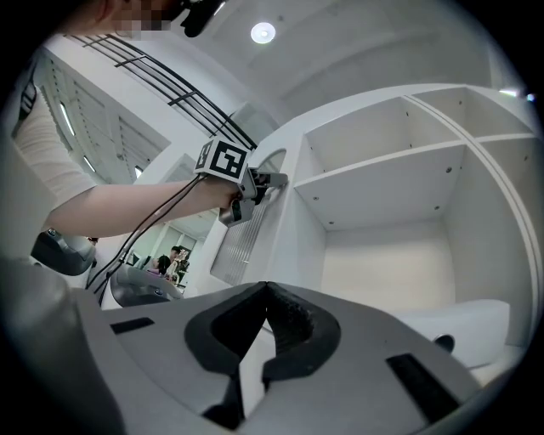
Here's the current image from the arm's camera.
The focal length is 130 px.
Give an estimate of the distance between point 342,247 and point 190,123.
[A] 2.11 meters
[B] 1.28 meters
[C] 3.48 meters
Answer: [A] 2.11 meters
What is the depth value of point 190,123?
[A] 1.33 meters
[B] 2.78 meters
[C] 0.63 meters
[D] 5.81 meters
Answer: [A] 1.33 meters
Compute the depth of point 298,106 in camera coordinates.
[A] 0.72 meters
[B] 1.57 meters
[C] 3.42 meters
Answer: [C] 3.42 meters
